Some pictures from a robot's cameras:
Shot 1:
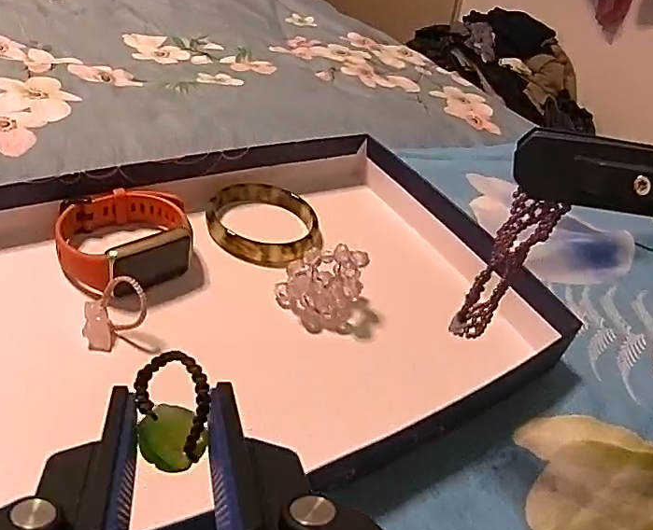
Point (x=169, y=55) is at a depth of 77.7 centimetres.
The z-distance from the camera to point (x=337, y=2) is 248.4 centimetres.
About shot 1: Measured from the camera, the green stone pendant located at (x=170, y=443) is 11.9 centimetres away.
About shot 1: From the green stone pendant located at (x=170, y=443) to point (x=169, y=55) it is 76.7 centimetres.
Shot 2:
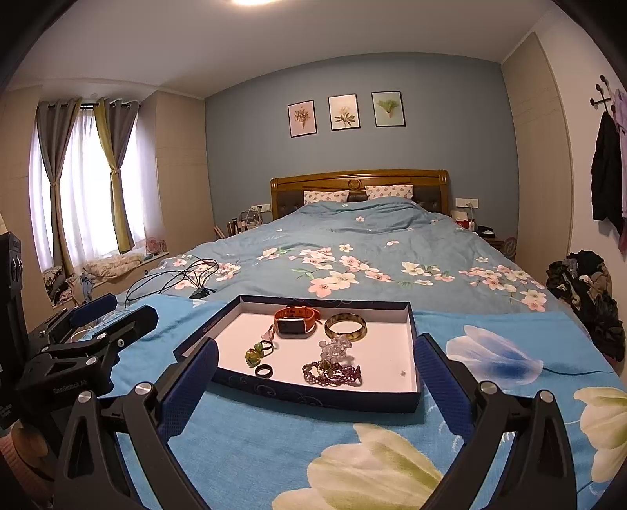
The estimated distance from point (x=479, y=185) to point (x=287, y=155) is 201.7 centimetres.
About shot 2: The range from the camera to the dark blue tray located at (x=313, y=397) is 21.6 centimetres.
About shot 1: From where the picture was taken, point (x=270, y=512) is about 8.4 centimetres away.
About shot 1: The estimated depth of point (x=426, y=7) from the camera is 207.6 centimetres.
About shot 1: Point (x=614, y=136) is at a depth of 158.8 centimetres.
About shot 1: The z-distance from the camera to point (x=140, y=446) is 12.0 centimetres.
